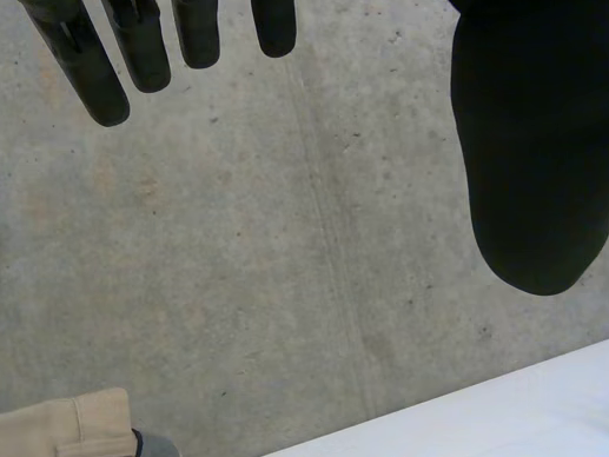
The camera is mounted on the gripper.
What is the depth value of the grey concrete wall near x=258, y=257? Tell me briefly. From the viewpoint of this photo, the grey concrete wall near x=258, y=257 is 68.0 cm away.
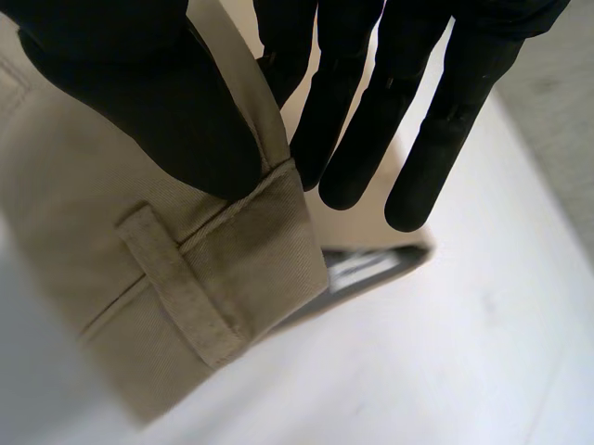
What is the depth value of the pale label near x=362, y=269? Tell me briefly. From the viewpoint of this photo, the pale label near x=362, y=269 is 27.9 cm away.
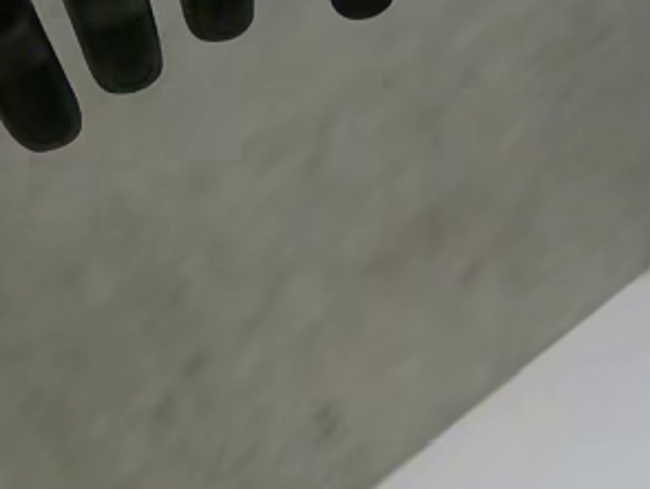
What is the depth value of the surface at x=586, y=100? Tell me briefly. From the viewpoint of this photo, the surface at x=586, y=100 is 94.2 cm away.
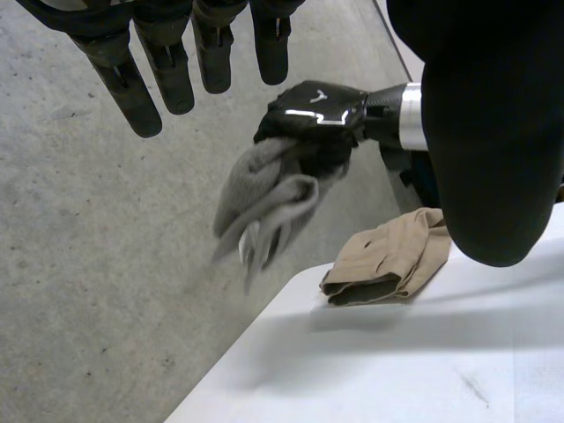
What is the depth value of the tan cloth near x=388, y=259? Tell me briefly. From the viewpoint of this photo, the tan cloth near x=388, y=259 is 58.0 cm away.
